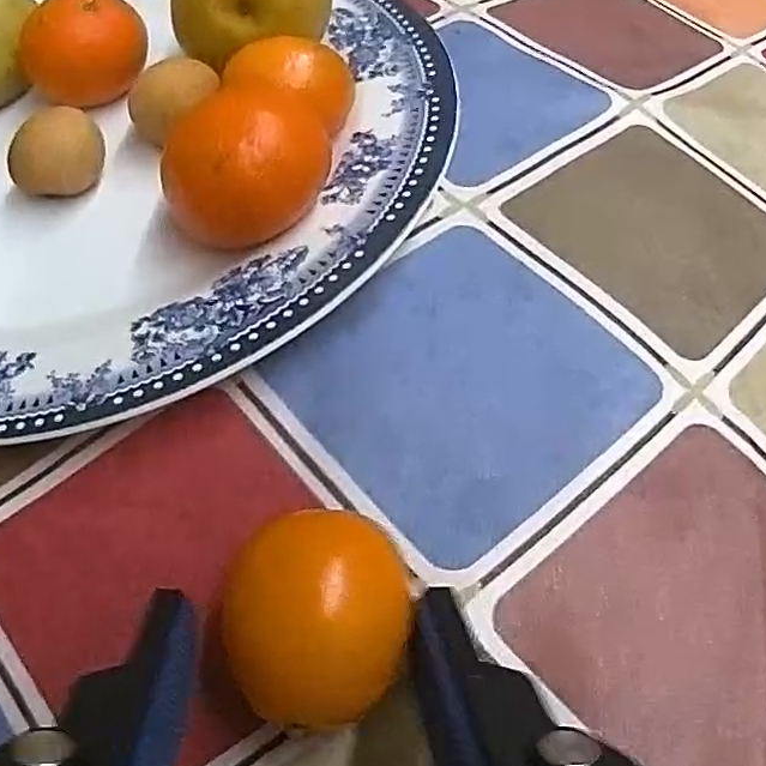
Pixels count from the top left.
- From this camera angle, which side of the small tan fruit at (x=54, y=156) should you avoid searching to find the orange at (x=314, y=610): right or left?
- Left.
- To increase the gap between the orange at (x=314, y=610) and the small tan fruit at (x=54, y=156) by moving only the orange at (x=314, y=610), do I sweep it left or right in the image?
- Right.
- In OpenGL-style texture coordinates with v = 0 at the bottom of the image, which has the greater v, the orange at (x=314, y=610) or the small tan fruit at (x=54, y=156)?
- The small tan fruit.
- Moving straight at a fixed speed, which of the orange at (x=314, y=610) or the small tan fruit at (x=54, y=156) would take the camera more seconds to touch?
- The small tan fruit.
